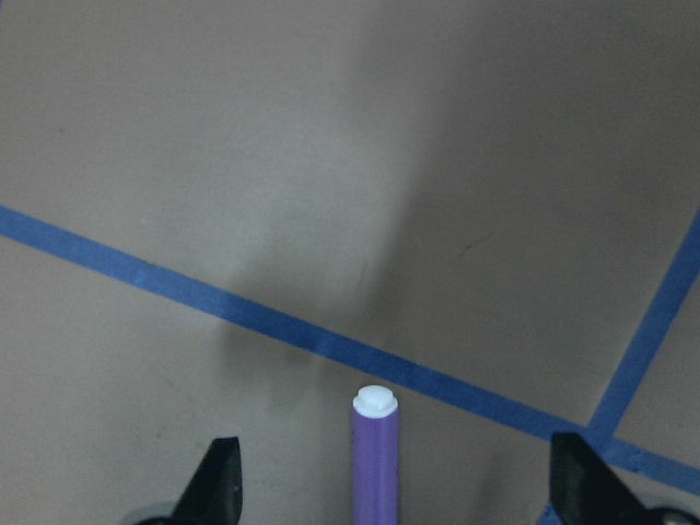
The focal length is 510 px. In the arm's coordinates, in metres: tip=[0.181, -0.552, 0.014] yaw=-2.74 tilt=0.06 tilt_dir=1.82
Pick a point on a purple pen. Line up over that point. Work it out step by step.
Purple pen: at (375, 405)
Going straight down, the gripper lands at: (390, 427)
Error right in the picture ≈ -0.005 m
Error up in the picture ≈ 0.008 m
Picture right, in the arm's axes = (cos(yaw), sin(yaw)) = (cos(-2.74), sin(-2.74)) = (-0.920, -0.391)
Picture up, in the arm's axes = (-sin(yaw), cos(yaw)) = (0.391, -0.920)
Move = error right × picture right + error up × picture up = -0.005 × (-0.920, -0.391) + 0.008 × (0.391, -0.920) = (0.008, -0.005) m
Goal = tip + move = (0.181, -0.552) + (0.008, -0.005) = (0.189, -0.557) m
Length of the move = √(0.008² + (-0.005)²) = 0.009 m
Lined up already (within 0.02 m)? 0.009 < 0.02, so yes
